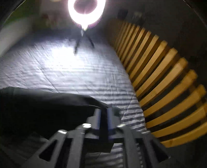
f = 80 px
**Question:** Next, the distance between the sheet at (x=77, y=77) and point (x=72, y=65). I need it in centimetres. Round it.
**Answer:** 9

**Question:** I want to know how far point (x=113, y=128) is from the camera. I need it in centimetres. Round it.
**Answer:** 7

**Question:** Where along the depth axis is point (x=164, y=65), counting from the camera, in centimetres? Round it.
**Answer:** 22

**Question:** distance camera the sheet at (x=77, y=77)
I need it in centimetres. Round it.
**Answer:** 32

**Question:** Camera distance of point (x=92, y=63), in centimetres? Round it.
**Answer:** 41

